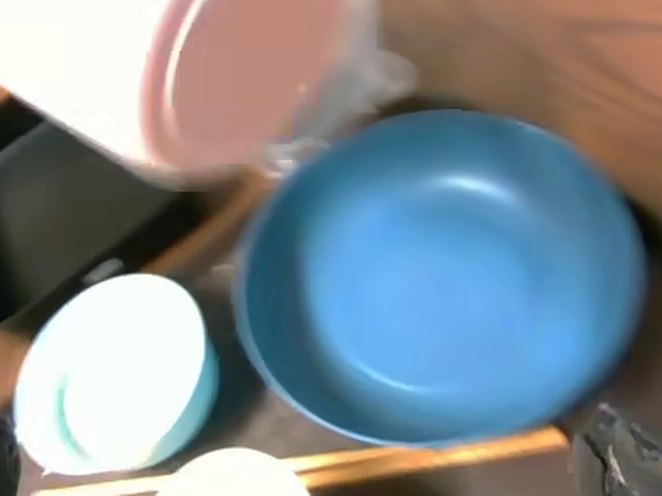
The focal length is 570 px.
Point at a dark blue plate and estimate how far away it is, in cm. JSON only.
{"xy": [442, 275], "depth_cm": 33.7}
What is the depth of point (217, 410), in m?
0.34
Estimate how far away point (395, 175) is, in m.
0.36
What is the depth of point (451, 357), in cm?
30.9
